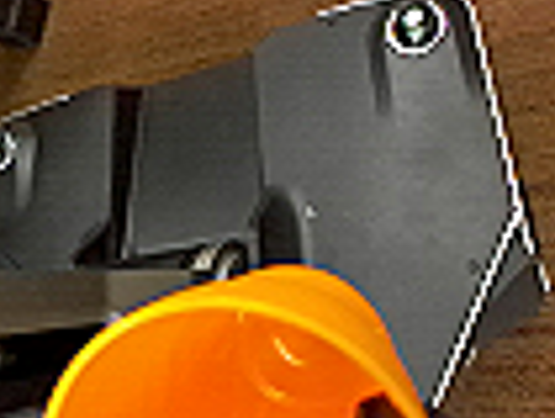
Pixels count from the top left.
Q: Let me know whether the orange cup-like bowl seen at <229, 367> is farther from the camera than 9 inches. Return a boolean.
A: false
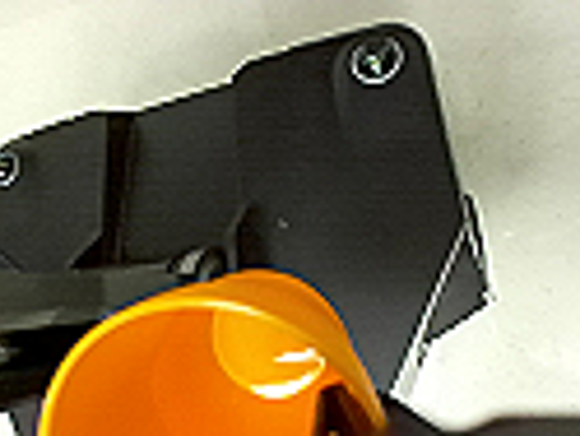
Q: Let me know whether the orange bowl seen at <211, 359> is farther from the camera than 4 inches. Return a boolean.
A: true
